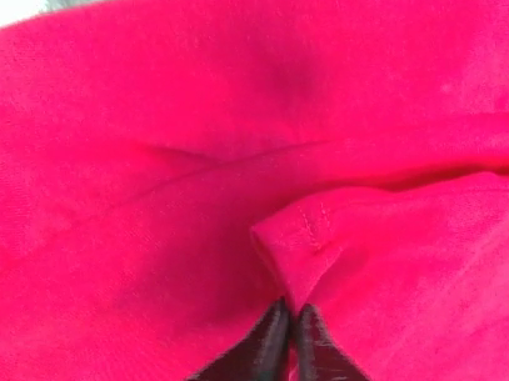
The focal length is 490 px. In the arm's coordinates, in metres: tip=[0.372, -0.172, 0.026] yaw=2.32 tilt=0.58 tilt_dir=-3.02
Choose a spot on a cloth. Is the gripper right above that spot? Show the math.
Cloth: at (449, 150)
Going straight down, the gripper lands at: (287, 302)
Error right in the picture ≈ 0.051 m
Error up in the picture ≈ 0.045 m
Picture right, in the arm's axes = (cos(yaw), sin(yaw)) = (cos(2.32), sin(2.32)) = (-0.681, 0.732)
Picture up, in the arm's axes = (-sin(yaw), cos(yaw)) = (-0.732, -0.681)
Move = error right × picture right + error up × picture up = 0.051 × (-0.681, 0.732) + 0.045 × (-0.732, -0.681) = (-0.068, 0.007) m
New position = tip + move = (0.372, -0.172) + (-0.068, 0.007) = (0.304, -0.165) m
Length of the move = √((-0.068)² + 0.007²) = 0.068 m
Lined up (within 0.02 m)? 0.068 ≥ 0.02, so no
